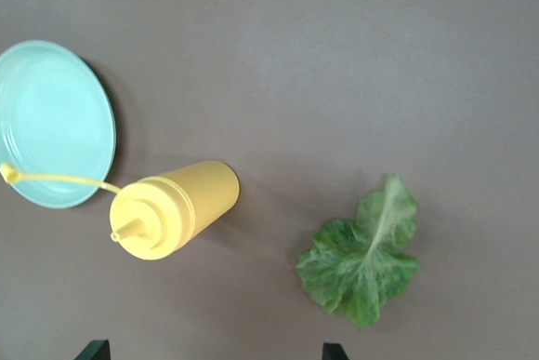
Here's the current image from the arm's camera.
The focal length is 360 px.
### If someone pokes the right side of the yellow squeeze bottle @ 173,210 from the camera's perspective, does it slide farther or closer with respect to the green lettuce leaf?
farther

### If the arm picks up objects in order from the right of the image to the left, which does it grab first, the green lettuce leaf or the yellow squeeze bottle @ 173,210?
the green lettuce leaf

